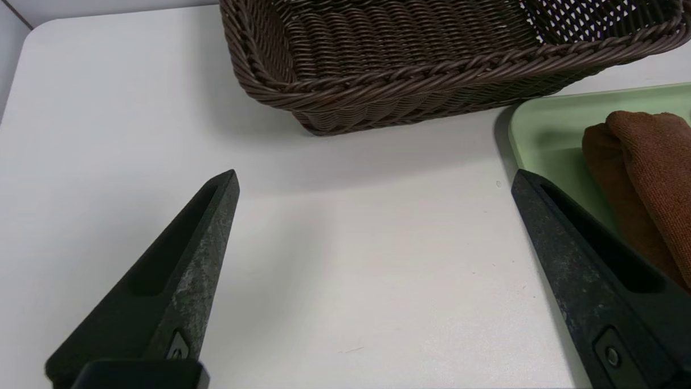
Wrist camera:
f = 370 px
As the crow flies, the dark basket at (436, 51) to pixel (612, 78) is 16 centimetres.
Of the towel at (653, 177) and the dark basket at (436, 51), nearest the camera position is the towel.
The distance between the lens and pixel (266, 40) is 27 centimetres.
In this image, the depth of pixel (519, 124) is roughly 31 centimetres.
